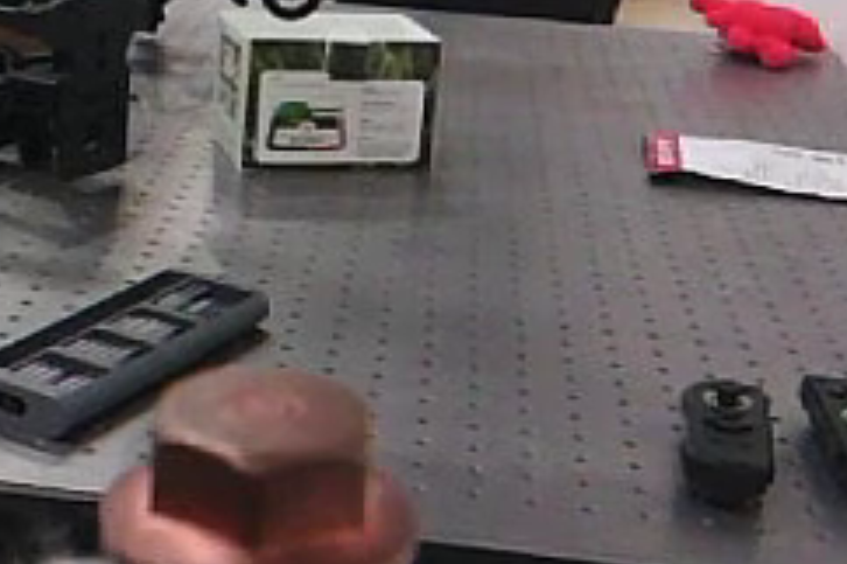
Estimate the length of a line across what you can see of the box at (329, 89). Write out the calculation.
Real span ≈ 15.7 cm
Edges: (218, 89), (435, 89)
Apparent span = 435 - 218 = 217 px
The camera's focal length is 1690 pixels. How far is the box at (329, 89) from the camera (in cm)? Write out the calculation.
Distance from the camera = focal length × real span / apparent span = 1690 × 15.7 / 217 = 122.3 cm
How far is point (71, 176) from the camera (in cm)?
114.6
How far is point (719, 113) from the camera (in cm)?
147.7
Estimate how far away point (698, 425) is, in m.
0.785
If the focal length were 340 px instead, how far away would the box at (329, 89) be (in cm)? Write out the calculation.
Distance from the camera = focal length × real span / apparent span = 340 × 15.7 / 217 = 24.6 cm
